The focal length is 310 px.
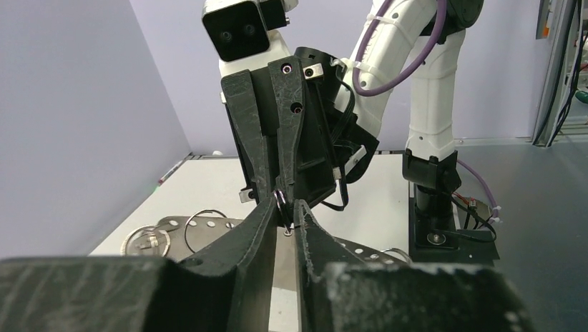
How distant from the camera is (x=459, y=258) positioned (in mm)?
504

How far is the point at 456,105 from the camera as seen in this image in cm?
76.9

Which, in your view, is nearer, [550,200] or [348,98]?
[348,98]

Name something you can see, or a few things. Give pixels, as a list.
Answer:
- keyring (201, 226)

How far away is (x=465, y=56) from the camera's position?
70.2 centimetres

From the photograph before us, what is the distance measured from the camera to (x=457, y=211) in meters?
0.599

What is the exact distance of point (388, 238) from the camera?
1.900 feet

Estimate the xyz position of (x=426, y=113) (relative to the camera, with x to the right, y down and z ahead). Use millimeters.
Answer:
(202, -79, 469)

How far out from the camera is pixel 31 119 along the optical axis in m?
0.647

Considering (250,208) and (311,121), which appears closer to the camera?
(311,121)

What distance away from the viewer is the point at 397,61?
0.360m

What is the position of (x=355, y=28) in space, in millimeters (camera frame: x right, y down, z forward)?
(148, -331, 745)

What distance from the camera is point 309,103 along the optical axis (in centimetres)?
21.6

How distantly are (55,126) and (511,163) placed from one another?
103.2 centimetres

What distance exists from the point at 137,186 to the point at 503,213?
3.024 ft

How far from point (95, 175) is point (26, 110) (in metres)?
0.209

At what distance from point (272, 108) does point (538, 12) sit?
708mm

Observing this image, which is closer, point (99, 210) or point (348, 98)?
point (348, 98)
